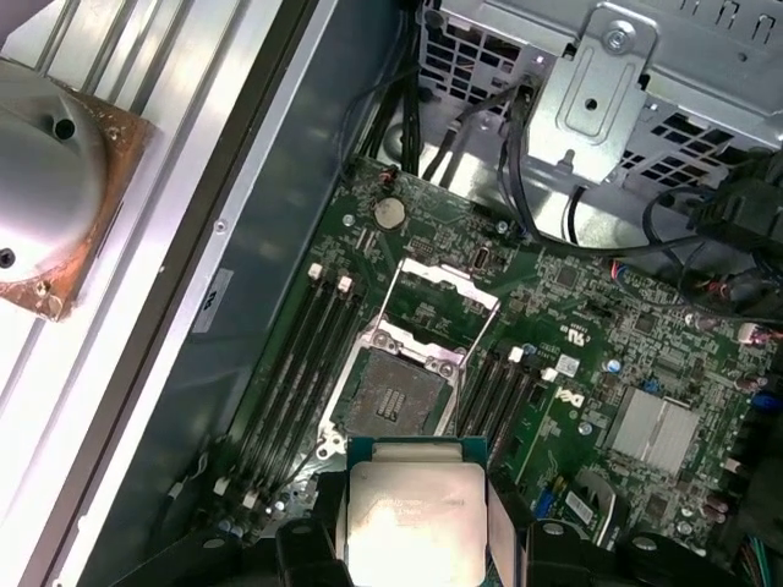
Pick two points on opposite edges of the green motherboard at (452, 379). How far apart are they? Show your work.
Real span: about 30.3 cm
Edges: (280, 313), (720, 484)
Apparent span = sqrt((720 - 280)^2 + (484 - 313)^2) = 472 px
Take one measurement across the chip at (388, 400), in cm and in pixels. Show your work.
Real span: about 4.9 cm
Edges: (357, 389), (428, 415)
Apparent span = sqrt((428 - 357)^2 + (415 - 389)^2) = 76 px
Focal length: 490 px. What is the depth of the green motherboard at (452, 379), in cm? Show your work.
Distance = focal length * real span / apparent span = 490 * 30.3 / 472 = 31.5 cm
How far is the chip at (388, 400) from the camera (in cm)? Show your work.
Distance = focal length * real span / apparent span = 490 * 4.9 / 76 = 31.6 cm
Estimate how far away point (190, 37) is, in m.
0.352
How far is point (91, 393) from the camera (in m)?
0.342
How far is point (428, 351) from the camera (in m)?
0.307
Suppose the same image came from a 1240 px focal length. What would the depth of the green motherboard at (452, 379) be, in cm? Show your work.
Distance = focal length * real span / apparent span = 1240 * 30.3 / 472 = 79.6 cm
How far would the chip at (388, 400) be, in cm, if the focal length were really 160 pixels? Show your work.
Distance = focal length * real span / apparent span = 160 * 4.9 / 76 = 10.3 cm
